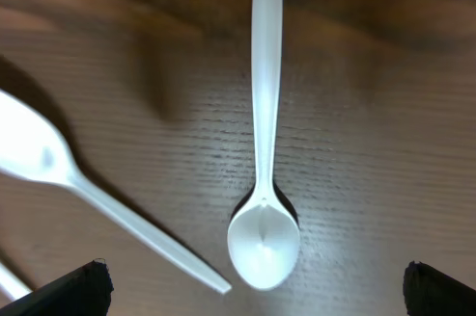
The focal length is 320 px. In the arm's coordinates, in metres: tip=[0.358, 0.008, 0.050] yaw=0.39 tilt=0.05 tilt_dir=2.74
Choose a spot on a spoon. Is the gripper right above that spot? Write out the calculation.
Spoon: at (263, 231)
Going straight down, the gripper lands at: (256, 189)
Offset right in the picture ≈ 0.003 m
Offset up in the picture ≈ -0.021 m
Picture right, in the arm's axes = (cos(yaw), sin(yaw)) = (cos(0.39), sin(0.39)) = (0.925, 0.380)
Picture up, in the arm's axes = (-sin(yaw), cos(yaw)) = (-0.380, 0.925)
Move = offset right × picture right + offset up × picture up = 0.003 × (0.925, 0.380) + (-0.021) × (-0.380, 0.925) = (0.011, -0.018) m
Goal = tip + move = (0.358, 0.008) + (0.011, -0.018) = (0.369, -0.010) m
Distance to move = √(0.011² + (-0.018)²) = 0.021 m
Lined up (within 0.02 m)? 0.021 ≥ 0.02, so no
